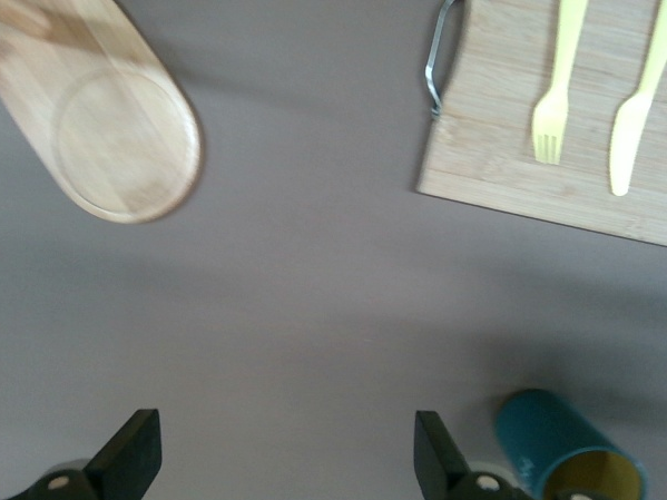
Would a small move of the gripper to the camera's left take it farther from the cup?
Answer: Yes.
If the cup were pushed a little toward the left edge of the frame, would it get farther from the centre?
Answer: No.
